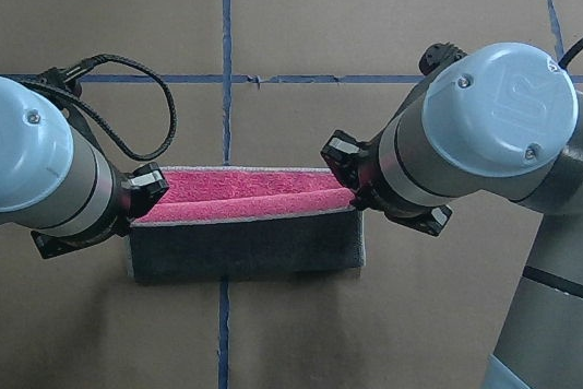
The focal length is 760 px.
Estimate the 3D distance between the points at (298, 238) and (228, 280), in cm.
8.7
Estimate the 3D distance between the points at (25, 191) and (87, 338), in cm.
39.1
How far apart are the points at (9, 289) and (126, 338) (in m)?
0.136
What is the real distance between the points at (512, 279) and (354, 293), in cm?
17.1
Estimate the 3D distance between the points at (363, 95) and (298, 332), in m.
0.287
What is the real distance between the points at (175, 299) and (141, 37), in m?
0.320
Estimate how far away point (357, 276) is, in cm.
81.8
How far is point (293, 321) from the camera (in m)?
0.798
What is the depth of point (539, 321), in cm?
46.4
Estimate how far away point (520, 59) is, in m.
0.435
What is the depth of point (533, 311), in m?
0.469
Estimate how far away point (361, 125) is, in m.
0.879
